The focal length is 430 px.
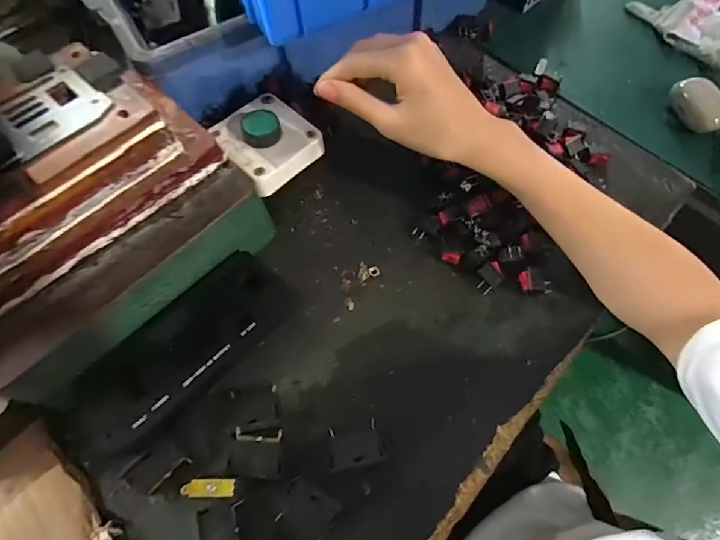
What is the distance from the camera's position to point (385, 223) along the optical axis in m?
0.36

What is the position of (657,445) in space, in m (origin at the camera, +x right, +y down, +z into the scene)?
(0.638, 0.376, 0.866)

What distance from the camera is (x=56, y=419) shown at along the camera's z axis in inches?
12.09

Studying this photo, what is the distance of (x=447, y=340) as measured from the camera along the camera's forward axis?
1.055 feet

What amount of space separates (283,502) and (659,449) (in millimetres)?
932

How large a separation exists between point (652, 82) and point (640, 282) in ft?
0.80

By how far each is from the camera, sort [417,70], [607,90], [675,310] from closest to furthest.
[417,70] → [675,310] → [607,90]

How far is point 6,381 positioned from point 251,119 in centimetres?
22.2

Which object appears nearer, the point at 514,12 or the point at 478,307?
the point at 478,307

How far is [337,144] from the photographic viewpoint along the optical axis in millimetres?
396

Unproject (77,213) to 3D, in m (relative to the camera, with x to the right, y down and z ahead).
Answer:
(-0.170, -0.035, 0.277)

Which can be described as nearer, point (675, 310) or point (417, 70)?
point (417, 70)

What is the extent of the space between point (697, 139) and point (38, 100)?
0.53m

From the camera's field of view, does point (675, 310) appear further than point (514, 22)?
No

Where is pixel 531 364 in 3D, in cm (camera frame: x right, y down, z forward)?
(12.8, 7.0, 30.8)

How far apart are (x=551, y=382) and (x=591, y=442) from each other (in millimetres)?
764

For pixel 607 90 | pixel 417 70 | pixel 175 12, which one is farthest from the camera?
pixel 607 90

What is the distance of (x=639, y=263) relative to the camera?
0.29 m

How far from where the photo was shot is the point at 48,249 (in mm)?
276

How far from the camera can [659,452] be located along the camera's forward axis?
2.822 feet

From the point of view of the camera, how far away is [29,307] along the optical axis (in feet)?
0.92

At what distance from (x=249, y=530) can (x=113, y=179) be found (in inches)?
9.23

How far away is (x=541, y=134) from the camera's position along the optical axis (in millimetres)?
361
